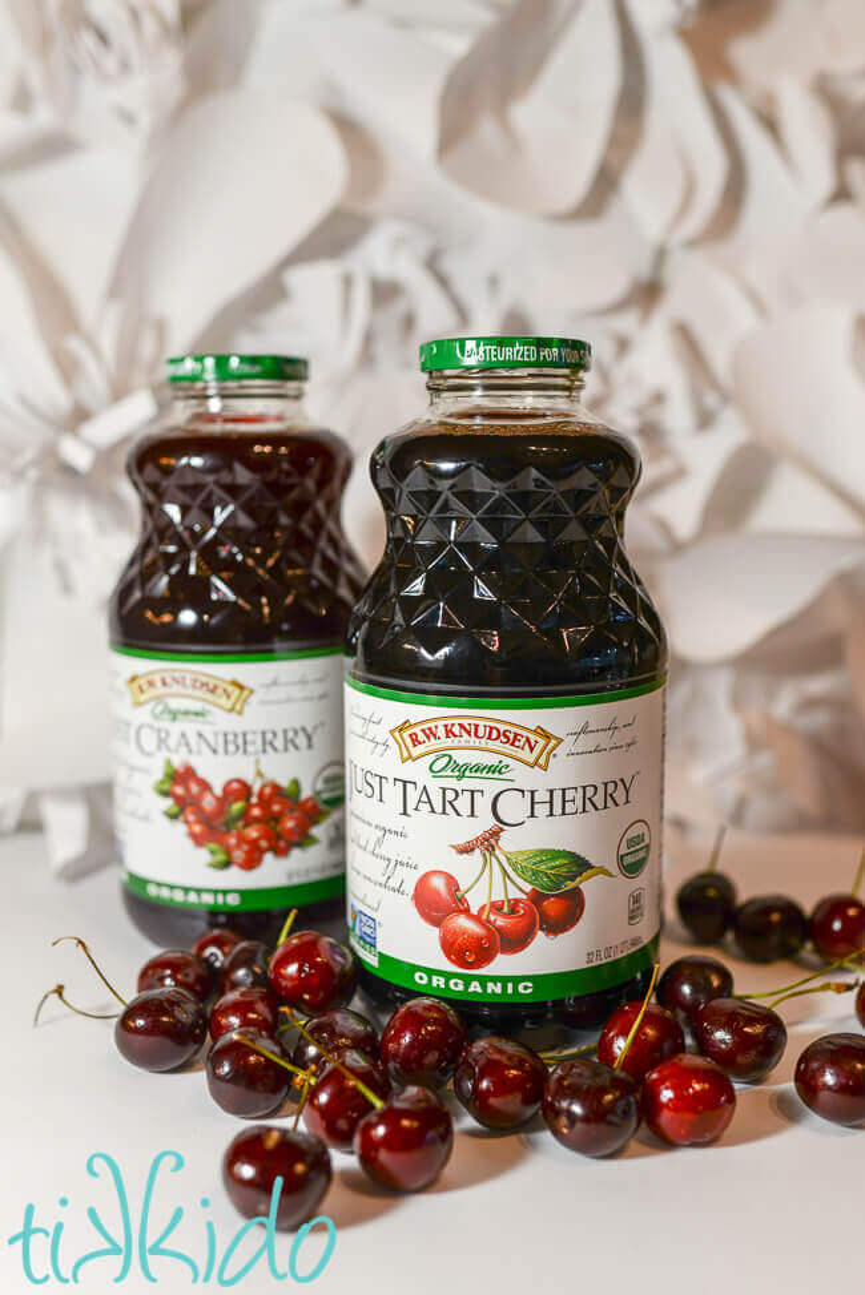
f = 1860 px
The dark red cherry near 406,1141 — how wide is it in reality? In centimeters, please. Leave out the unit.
2.5
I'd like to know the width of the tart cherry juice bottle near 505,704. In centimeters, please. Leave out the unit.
9.5
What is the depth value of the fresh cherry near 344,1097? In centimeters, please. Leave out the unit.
52.3
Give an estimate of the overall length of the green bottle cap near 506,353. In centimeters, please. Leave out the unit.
5.0
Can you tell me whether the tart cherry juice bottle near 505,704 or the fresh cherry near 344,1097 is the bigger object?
tart cherry juice bottle
